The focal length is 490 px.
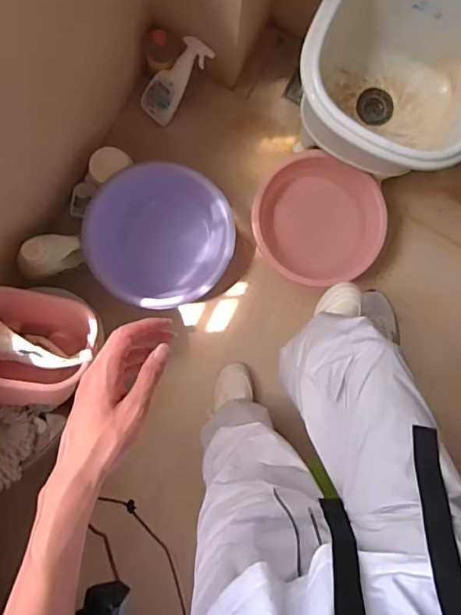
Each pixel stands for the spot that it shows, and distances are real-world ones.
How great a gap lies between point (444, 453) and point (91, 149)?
106.3cm

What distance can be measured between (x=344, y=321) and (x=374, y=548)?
15.39 inches

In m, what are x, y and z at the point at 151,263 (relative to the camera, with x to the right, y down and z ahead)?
(-0.199, -0.125, 1.297)

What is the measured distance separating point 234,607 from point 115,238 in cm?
90.6

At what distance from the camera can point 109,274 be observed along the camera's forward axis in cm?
124.8

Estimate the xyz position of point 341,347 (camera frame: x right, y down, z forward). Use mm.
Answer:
(182, 59, 779)

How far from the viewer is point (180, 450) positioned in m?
1.344

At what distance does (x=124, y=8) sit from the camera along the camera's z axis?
0.968 meters

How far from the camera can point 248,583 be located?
540 mm

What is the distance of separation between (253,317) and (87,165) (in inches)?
23.11

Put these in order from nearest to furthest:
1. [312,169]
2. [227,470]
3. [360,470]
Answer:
[360,470]
[227,470]
[312,169]

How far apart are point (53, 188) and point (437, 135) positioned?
2.973ft

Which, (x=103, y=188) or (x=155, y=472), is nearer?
(x=103, y=188)

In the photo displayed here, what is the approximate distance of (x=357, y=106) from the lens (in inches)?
43.54

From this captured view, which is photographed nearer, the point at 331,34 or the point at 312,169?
the point at 331,34

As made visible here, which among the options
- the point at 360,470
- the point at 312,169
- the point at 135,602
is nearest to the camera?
the point at 360,470

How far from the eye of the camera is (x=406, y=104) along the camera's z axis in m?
1.088

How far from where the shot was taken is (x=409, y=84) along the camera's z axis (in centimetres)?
107.4

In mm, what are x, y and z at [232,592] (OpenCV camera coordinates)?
(7, 288, 548)

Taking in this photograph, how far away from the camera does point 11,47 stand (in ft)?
2.456

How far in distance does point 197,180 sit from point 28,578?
1013mm

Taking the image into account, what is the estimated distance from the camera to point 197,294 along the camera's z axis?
4.011ft

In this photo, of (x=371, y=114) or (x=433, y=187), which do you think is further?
(x=433, y=187)
